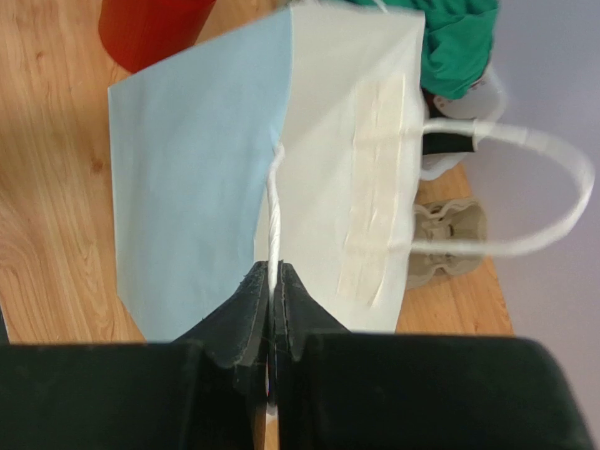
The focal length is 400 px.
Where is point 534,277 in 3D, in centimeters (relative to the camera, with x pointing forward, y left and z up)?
(67.6, -37.8, -8.5)

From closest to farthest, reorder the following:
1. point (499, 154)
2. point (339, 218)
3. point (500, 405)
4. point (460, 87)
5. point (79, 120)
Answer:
point (500, 405) < point (339, 218) < point (79, 120) < point (460, 87) < point (499, 154)

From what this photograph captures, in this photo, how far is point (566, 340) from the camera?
2.153 feet

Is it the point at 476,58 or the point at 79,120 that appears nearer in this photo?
the point at 79,120

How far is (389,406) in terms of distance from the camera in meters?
0.031

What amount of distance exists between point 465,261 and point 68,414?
611 mm

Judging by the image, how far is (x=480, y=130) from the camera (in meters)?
0.593

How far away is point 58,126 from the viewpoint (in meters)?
0.405

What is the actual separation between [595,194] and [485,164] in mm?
163

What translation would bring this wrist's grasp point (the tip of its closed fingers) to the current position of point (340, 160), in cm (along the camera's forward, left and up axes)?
(11.8, -3.8, 5.9)

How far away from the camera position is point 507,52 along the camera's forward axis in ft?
2.070

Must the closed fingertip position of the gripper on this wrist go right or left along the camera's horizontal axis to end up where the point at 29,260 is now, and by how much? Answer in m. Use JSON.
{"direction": "left", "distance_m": 0.253}

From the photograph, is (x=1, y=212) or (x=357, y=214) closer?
(x=357, y=214)

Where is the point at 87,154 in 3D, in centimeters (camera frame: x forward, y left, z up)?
(41.6, 22.8, 7.6)

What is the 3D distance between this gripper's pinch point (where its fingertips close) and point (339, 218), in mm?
131

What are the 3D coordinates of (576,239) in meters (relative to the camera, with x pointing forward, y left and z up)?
(0.612, -0.402, -0.020)

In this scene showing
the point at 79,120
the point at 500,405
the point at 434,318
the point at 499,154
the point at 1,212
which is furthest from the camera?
the point at 499,154

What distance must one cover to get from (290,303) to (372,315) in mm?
197

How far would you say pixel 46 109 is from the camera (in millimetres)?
402

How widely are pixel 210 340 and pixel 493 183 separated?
0.713m

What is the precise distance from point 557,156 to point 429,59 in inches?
11.25

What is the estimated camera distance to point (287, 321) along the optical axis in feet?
0.289

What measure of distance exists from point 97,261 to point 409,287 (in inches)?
14.56

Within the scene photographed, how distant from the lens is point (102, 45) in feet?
1.450

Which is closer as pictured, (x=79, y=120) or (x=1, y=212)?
(x=1, y=212)

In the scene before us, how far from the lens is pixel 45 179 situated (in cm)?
39.2

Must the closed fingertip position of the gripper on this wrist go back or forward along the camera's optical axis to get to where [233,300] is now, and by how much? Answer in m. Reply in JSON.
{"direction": "back", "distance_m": 0.048}
